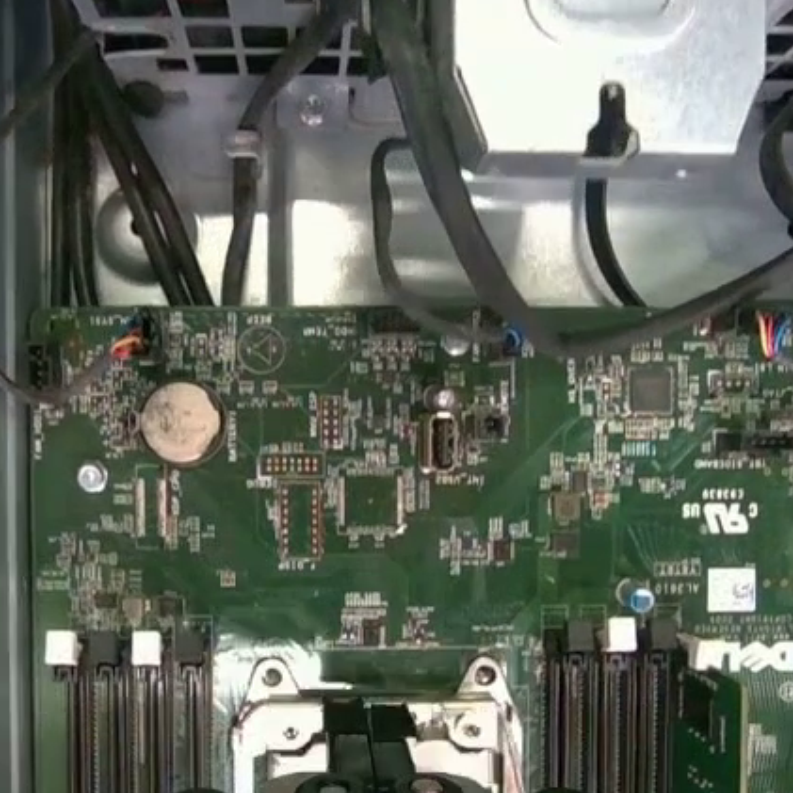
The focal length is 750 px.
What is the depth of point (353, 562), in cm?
19.7
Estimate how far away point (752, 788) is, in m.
0.200
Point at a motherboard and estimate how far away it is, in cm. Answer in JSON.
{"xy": [630, 573], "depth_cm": 19.8}
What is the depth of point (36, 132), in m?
0.201
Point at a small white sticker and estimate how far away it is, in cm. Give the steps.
Location: (729, 582)
Opposite edges: (709, 590), (756, 590)
Span in pixels = 756 − 709 = 47 px
True span ≈ 1.3 cm
Distance = focal length × true span ÷ span in pixels = 750 × 1.3 ÷ 47 = 20.7 cm
